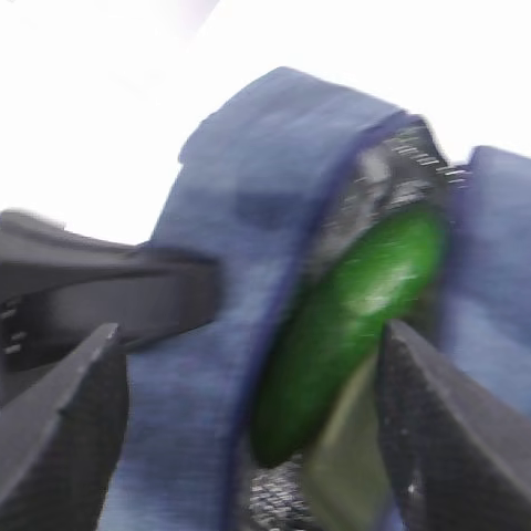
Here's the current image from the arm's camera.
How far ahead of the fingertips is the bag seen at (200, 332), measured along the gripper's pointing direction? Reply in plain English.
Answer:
To be level with the bag seen at (200, 332), the gripper must still advance 0.044 metres.
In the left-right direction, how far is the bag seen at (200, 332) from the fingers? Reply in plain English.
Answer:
Lining my fingers up with the bag seen at (200, 332) takes a sideways move of 0.014 metres left.
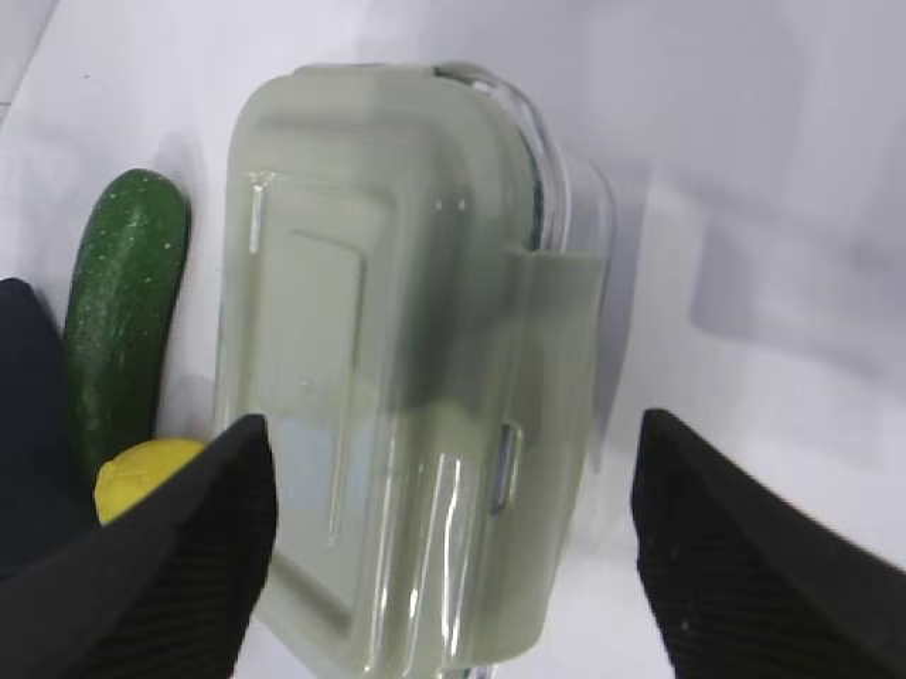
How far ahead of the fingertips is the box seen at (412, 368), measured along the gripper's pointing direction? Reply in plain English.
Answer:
To be level with the box seen at (412, 368), the gripper must still advance 0.014 metres.
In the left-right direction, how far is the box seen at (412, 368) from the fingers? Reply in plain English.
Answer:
Lining my fingers up with the box seen at (412, 368) takes a sideways move of 0.007 metres left.
